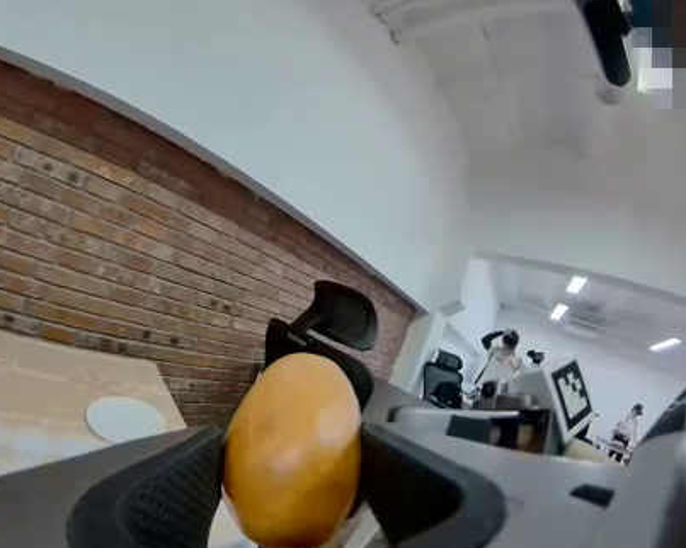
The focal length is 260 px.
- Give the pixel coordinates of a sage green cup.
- Not in this picture
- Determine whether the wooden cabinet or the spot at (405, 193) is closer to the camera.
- No wooden cabinet visible
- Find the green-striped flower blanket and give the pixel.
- Not in this picture
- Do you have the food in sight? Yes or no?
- Yes
